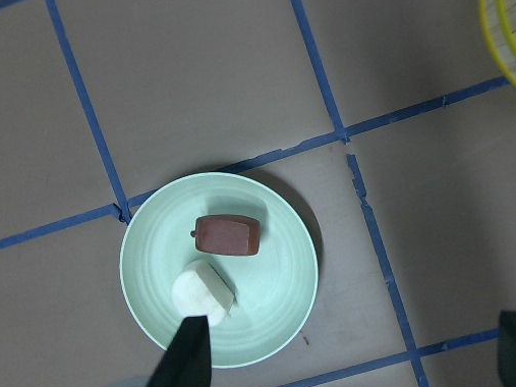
Q1. Is the closest approach of the TCP's axis to the pale green plate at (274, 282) within 50 millimeters? (yes/no)
A1. no

Q2. How far does the camera sit from the pale green plate? (Unit: mm)
A2. 482 millimeters

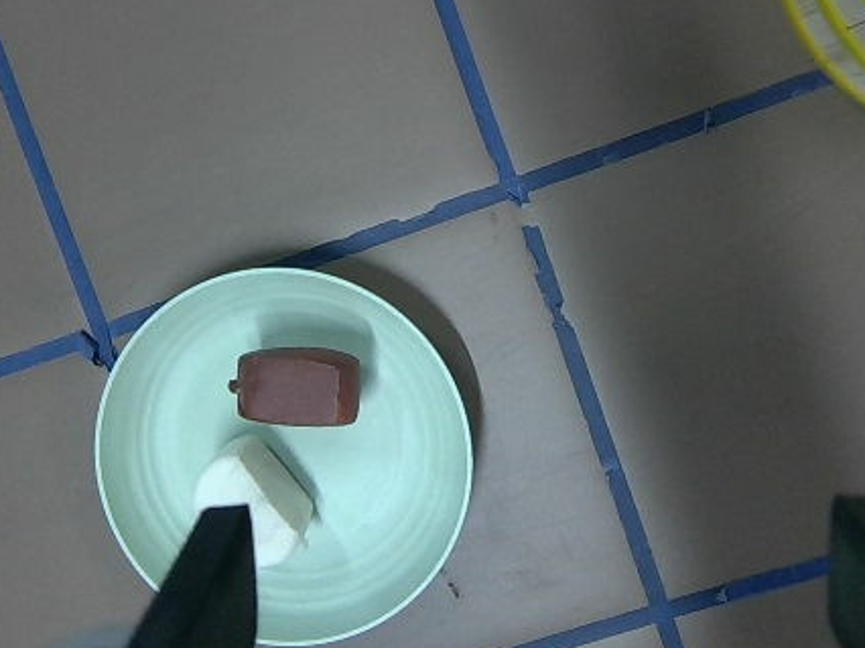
Q3. How far does the camera sit from the pale green plate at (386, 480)? (Unit: mm)
A3. 500 millimeters

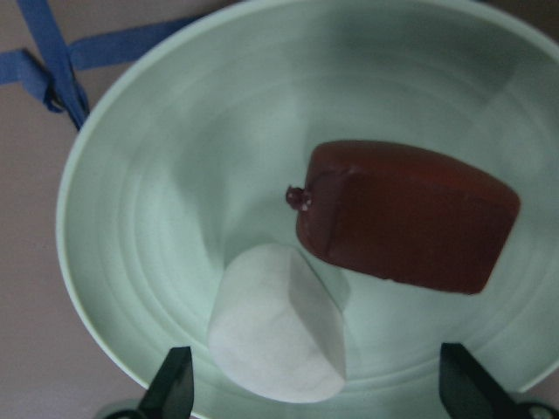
Q4. How far does the camera sit from the pale green plate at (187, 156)? (Unit: mm)
A4. 144 millimeters

